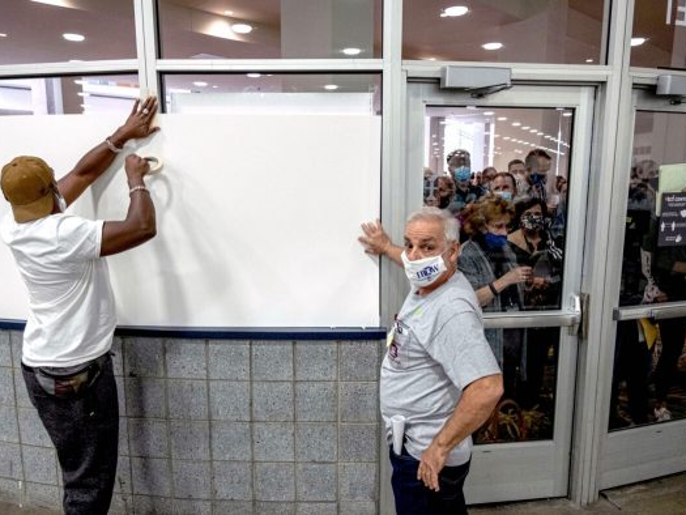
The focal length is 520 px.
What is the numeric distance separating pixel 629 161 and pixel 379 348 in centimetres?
142

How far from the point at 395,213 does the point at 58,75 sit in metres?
1.57

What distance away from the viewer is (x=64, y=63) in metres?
2.19

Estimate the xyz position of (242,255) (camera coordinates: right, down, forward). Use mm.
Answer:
(-416, -8, 2143)

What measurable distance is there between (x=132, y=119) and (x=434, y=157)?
4.09 ft

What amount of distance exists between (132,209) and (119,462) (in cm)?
122

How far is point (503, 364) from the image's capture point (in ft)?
8.06

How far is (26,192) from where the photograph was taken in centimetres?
172

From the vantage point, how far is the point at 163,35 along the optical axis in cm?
215

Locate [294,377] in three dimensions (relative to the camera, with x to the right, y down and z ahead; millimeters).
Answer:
(-205, 507, 2196)

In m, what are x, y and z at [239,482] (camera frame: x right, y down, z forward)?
(-0.45, 0.99, 2.28)

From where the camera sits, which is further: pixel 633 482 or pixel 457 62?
pixel 633 482

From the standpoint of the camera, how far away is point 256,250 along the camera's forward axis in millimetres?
2137

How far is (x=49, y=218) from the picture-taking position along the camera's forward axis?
5.78 feet

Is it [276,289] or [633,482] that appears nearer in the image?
[276,289]

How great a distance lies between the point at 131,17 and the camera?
6.96ft

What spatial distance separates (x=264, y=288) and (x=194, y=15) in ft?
4.06

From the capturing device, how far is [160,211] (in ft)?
6.98

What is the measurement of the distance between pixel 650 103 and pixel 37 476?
10.9 feet

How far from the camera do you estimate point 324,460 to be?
88.5 inches
